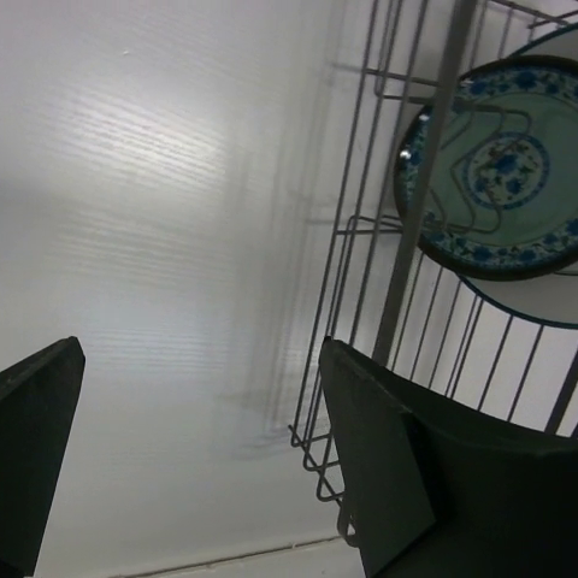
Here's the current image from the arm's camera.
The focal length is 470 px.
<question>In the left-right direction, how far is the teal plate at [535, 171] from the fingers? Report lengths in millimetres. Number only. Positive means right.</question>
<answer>239</answer>
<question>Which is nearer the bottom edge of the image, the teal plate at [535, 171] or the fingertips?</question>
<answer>the fingertips</answer>
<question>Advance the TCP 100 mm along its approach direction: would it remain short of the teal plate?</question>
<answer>yes</answer>
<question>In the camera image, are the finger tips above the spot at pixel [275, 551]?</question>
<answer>yes</answer>
